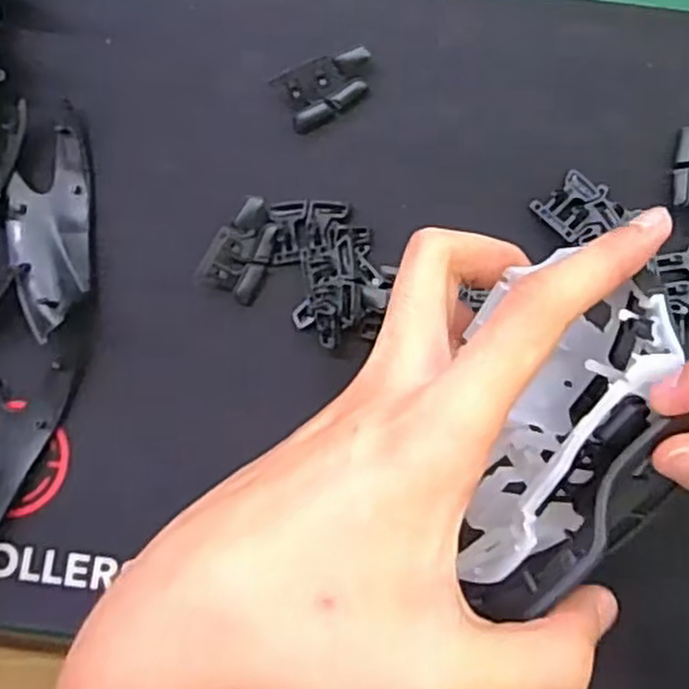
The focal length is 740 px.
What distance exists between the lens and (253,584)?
195mm

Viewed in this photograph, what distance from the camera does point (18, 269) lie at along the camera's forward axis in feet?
1.12

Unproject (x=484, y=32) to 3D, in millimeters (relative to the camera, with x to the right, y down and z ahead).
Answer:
(64, -143, 315)

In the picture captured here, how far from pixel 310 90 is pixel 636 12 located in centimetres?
15.3

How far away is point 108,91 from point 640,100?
0.24m

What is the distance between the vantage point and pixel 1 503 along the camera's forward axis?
1.165 ft

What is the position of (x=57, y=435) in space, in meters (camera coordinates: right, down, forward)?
(-0.118, 0.034, 0.353)

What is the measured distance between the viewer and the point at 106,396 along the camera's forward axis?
0.35 meters

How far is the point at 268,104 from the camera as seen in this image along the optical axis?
1.099ft

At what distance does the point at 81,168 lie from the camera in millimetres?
348

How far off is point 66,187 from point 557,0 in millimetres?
237

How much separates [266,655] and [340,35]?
255mm

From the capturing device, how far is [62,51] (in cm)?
34.5

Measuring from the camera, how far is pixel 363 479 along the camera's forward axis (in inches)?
7.64

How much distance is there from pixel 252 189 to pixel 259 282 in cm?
4.3

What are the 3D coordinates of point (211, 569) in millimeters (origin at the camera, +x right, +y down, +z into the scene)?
(-30, 52, 201)

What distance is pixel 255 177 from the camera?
0.34 metres

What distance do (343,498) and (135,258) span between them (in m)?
0.19
